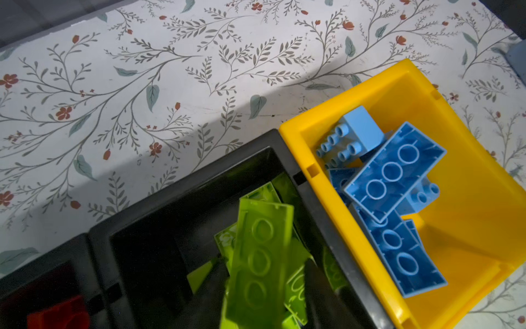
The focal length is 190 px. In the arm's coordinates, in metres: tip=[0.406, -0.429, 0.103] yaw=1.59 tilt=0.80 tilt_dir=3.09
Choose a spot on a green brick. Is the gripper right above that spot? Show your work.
Green brick: pixel (262, 262)
Going straight down, the gripper lands at: (262, 268)
Error right in the image ≈ -0.001 m
Error up in the image ≈ 0.003 m
Image right, in the arm's axes = (cos(yaw), sin(yaw)) = (cos(1.59), sin(1.59)) = (-0.019, 1.000)
Image up, in the arm's axes = (-sin(yaw), cos(yaw)) = (-1.000, -0.019)
Move = error right × image right + error up × image up = -0.001 × (-0.019, 1.000) + 0.003 × (-1.000, -0.019) = (-0.003, -0.001) m
Target = tip + move = (0.406, -0.429) + (-0.003, -0.001) = (0.403, -0.430) m
Distance to move = √((-0.003)² + (-0.001)²) = 0.003 m
Lined up (within 0.02 m)? 0.003 < 0.02, so yes
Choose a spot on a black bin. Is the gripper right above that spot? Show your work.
Black bin: pixel (185, 196)
Going straight down, the gripper lands at: (262, 268)
Error right in the image ≈ -0.045 m
Error up in the image ≈ 0.035 m
Image right, in the arm's axes = (cos(yaw), sin(yaw)) = (cos(1.59), sin(1.59)) = (-0.019, 1.000)
Image up, in the arm's axes = (-sin(yaw), cos(yaw)) = (-1.000, -0.019)
Move = error right × image right + error up × image up = -0.045 × (-0.019, 1.000) + 0.035 × (-1.000, -0.019) = (-0.034, -0.046) m
Target = tip + move = (0.406, -0.429) + (-0.034, -0.046) = (0.372, -0.475) m
Distance to move = √((-0.034)² + (-0.046)²) = 0.057 m
Lined up (within 0.02 m)? 0.057 ≥ 0.02, so no
